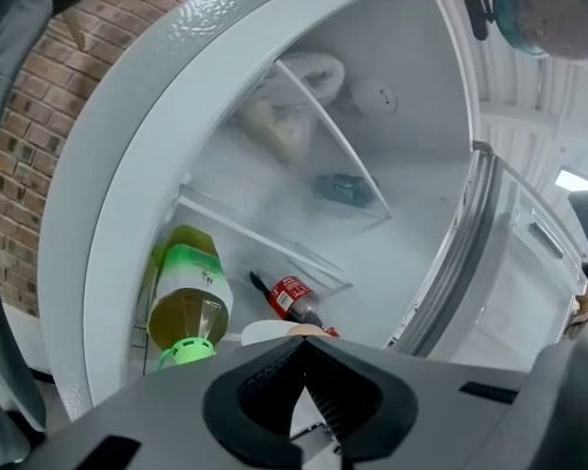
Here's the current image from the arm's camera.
Q: Length of the straight line joining the plate at (267, 331) and pixel (301, 181) in centimeters?
A: 46.7
Q: What's the z-distance of the plate at (267, 331) from the camera in centimeters?
A: 22.0
Q: I'd like the distance from the camera to pixel (201, 294). (in centimeters)
A: 15.6
Q: How far off is pixel (252, 201) from pixel (183, 284) in centimeters?
A: 38.4
